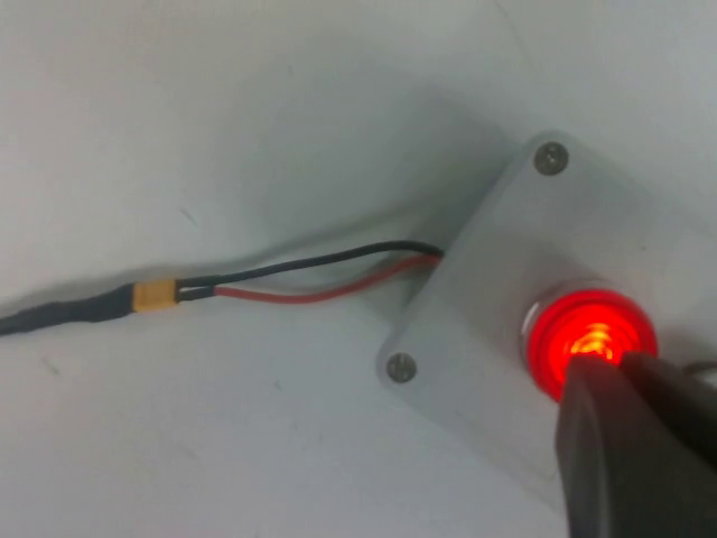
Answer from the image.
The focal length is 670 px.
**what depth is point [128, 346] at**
About 25.3 centimeters from the camera.

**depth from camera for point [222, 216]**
The camera is 24.3 centimeters from point [222, 216].

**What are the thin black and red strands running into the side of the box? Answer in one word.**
Wires

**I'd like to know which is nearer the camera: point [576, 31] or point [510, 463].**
It looks like point [510, 463] is nearer.

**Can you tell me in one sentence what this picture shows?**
A glowing red button sits on a pale grey box with screws at its corners, with black and red wires running from it to a yellow connector on a white surface, and a dark gripper at the lower right.

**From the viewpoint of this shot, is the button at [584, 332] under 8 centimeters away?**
no

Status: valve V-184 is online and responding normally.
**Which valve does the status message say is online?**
The status message says valve V-184 is online.

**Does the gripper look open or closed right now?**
The gripper looks closed, with its dark fingers close together.

